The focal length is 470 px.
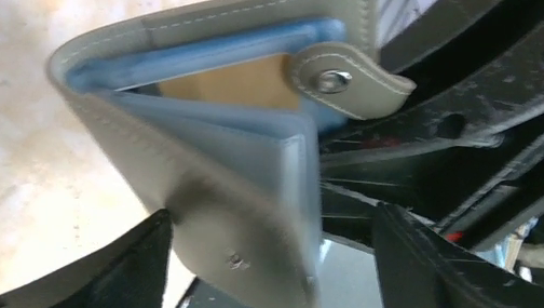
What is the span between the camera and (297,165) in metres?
0.110

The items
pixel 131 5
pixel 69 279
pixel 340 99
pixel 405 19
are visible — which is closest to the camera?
pixel 69 279

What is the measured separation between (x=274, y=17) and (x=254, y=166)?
38 millimetres

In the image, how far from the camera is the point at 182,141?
0.377 ft

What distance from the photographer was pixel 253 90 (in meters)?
0.128

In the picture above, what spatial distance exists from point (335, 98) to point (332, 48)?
21 millimetres

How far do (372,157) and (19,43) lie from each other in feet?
0.601

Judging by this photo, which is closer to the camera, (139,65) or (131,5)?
(139,65)

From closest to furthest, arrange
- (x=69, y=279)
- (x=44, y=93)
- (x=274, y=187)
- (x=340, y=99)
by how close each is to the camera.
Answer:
(x=69, y=279) → (x=274, y=187) → (x=340, y=99) → (x=44, y=93)

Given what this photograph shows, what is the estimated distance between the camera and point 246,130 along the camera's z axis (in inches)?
4.40

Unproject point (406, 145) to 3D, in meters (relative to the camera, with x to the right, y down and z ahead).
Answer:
(0.040, -0.003, 0.138)

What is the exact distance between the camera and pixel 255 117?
112 millimetres

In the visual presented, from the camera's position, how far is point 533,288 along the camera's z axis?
84mm

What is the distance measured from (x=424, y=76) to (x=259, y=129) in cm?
6.8

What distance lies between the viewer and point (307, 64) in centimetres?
11.9

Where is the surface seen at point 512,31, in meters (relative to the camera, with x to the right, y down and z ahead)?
(0.075, -0.038, 0.144)

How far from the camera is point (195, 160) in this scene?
11.6cm

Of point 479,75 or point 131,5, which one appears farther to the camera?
point 131,5

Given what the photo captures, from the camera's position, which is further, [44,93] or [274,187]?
[44,93]

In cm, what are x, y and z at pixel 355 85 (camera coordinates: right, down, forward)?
(2.3, -1.9, 12.8)

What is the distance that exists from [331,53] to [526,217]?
0.095m

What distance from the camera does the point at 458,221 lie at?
16.0 centimetres
